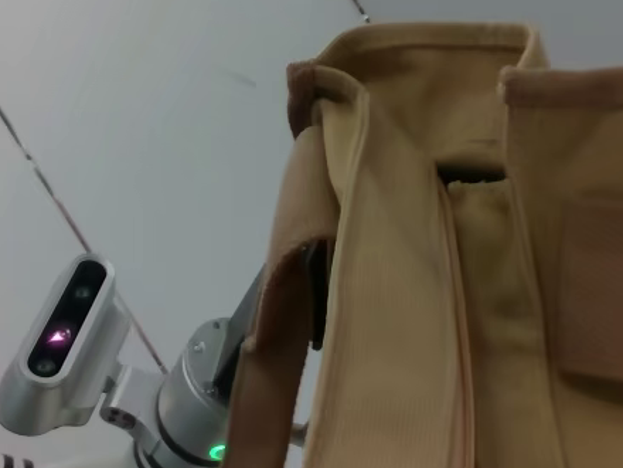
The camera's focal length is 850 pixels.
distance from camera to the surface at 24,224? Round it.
about 81 cm
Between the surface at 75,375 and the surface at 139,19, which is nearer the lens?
the surface at 75,375
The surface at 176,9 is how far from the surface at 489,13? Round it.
about 33 cm
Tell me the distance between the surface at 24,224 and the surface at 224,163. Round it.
about 21 cm
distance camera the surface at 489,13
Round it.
about 86 cm
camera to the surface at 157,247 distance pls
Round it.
about 86 cm
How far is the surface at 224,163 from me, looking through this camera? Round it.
about 90 cm
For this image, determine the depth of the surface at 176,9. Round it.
about 91 cm
